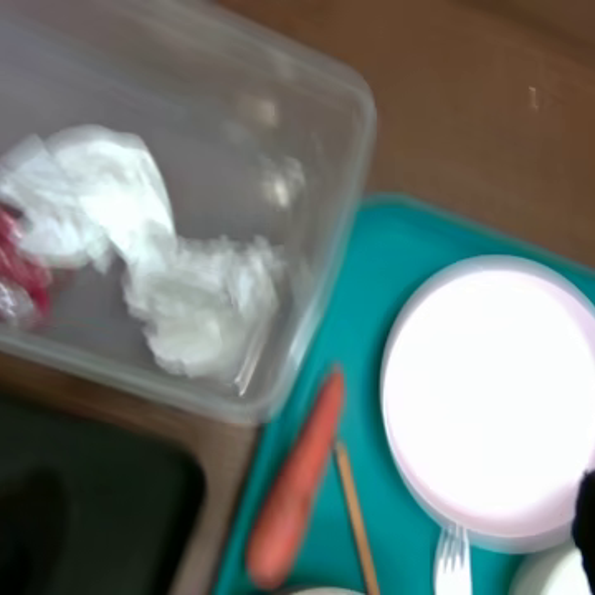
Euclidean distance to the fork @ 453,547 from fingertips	30.1 cm
